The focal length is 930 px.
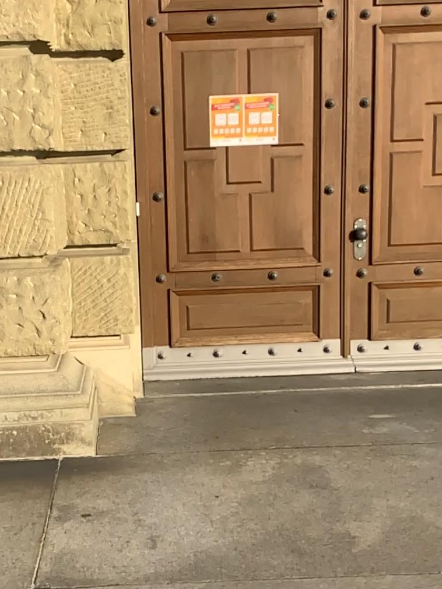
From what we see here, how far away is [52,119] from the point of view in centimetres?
452

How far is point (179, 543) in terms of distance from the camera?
3502 millimetres

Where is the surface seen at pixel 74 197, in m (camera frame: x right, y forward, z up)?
(-0.76, 4.77, 0.50)

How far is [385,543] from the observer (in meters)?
3.46

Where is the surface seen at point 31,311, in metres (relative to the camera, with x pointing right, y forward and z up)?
(-0.94, 4.52, -0.08)

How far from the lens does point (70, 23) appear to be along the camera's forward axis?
479 centimetres

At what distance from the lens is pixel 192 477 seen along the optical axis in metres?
4.20

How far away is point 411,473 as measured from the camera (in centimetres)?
415

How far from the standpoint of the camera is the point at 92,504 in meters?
3.90

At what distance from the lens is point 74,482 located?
13.7ft

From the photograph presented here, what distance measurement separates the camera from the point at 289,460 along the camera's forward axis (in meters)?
4.40
